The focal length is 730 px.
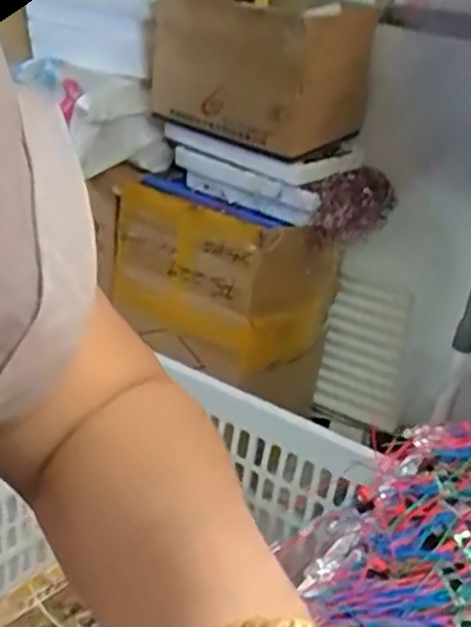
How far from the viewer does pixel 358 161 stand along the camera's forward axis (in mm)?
1677

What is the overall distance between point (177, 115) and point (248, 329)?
49.6cm

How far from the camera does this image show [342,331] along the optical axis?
1.792 metres

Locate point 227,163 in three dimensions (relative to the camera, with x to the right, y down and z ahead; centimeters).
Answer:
(-1.5, -30.8, 153.0)

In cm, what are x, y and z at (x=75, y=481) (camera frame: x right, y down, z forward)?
(-5.8, 6.1, 26.3)

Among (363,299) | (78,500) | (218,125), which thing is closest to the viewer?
(78,500)

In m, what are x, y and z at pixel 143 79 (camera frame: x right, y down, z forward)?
(-0.194, -0.494, 1.584)

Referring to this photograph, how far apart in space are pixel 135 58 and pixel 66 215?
141.8 centimetres

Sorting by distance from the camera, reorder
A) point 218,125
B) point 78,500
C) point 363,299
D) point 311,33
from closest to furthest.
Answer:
point 78,500
point 311,33
point 218,125
point 363,299

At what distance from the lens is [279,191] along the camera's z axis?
1470mm

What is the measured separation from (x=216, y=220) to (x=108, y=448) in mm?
1230

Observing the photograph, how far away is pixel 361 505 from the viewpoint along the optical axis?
1.229 ft

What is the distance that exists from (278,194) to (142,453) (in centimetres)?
125.0

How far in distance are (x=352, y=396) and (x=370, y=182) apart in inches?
20.23

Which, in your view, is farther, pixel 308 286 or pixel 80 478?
pixel 308 286

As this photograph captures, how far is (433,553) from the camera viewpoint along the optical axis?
35.1cm

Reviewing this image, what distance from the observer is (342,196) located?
149.5cm

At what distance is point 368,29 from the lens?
159.7cm

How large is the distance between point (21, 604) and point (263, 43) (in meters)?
1.113

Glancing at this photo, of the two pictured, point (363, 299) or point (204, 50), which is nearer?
point (204, 50)

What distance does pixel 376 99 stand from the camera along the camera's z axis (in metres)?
1.686

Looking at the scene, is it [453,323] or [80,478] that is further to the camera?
[453,323]

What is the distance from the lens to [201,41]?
1.516 meters
